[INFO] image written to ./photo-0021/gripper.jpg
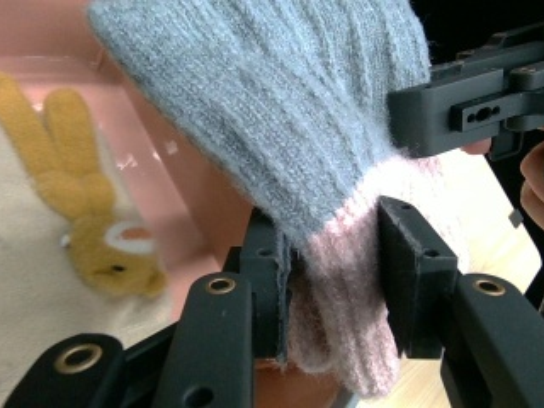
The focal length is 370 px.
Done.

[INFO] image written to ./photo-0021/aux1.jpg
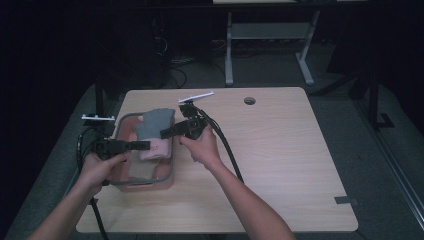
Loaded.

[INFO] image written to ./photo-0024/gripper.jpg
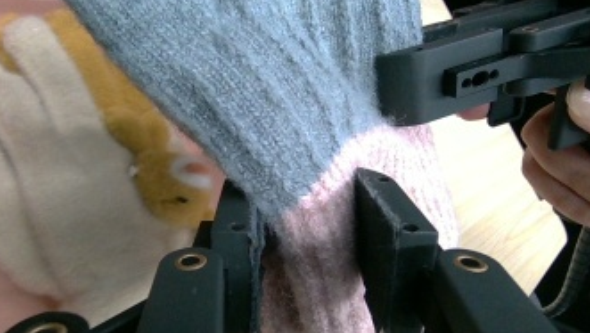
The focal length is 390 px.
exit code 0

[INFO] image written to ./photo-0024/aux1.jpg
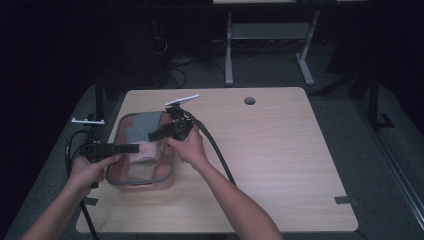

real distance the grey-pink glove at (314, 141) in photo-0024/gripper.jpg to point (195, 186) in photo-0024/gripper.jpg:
10.7 cm
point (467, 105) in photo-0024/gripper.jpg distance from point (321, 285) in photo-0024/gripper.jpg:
8.2 cm
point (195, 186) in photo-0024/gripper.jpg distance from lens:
18.4 cm
